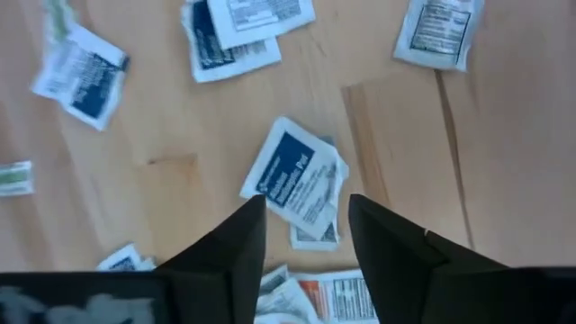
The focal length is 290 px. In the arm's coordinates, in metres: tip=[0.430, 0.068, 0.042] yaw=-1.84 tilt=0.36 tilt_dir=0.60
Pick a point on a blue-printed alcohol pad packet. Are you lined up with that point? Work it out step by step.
Blue-printed alcohol pad packet: pixel (299, 171)
Going straight down, the gripper lands at: (334, 181)
Gap right in the picture ≈ -0.020 m
Gap up in the picture ≈ 0.006 m
Picture right, in the arm's axes = (cos(yaw), sin(yaw)) = (cos(-1.84), sin(-1.84)) = (-0.266, -0.964)
Picture up, in the arm's axes = (-sin(yaw), cos(yaw)) = (0.964, -0.266)
Move = gap right × picture right + gap up × picture up = -0.020 × (-0.266, -0.964) + 0.006 × (0.964, -0.266) = (0.011, 0.018) m
Goal = tip + move = (0.430, 0.068) + (0.011, 0.018) = (0.441, 0.086) m
Length of the move = √(0.011² + 0.018²) = 0.021 m
Lined up (within 0.02 m)? 0.021 ≥ 0.02, so no
